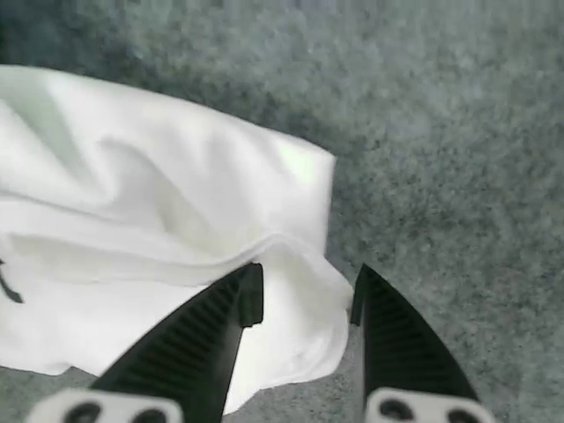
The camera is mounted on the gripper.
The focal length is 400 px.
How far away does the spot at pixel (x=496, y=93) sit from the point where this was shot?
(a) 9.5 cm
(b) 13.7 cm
(b) 13.7 cm
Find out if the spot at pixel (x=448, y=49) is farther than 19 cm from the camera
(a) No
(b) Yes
(a) No
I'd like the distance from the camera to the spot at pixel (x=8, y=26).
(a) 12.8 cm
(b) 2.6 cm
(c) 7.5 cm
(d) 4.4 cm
(a) 12.8 cm
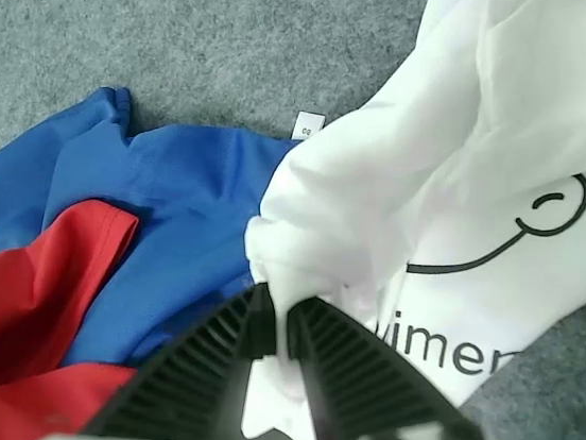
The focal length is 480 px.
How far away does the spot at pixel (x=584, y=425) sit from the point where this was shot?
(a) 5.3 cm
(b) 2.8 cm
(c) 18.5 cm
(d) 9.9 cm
(c) 18.5 cm
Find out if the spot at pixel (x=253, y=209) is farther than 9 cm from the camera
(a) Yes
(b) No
(a) Yes
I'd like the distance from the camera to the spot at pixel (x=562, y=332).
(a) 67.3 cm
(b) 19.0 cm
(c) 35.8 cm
(b) 19.0 cm
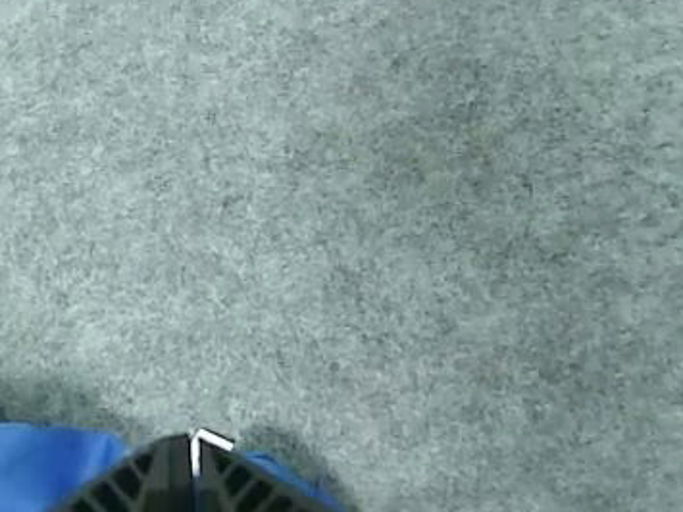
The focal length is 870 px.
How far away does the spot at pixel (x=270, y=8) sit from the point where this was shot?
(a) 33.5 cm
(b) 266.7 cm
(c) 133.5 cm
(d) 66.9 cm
(a) 33.5 cm
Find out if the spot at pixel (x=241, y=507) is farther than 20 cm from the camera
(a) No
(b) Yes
(a) No
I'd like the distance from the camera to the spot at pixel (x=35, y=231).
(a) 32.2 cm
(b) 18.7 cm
(a) 32.2 cm
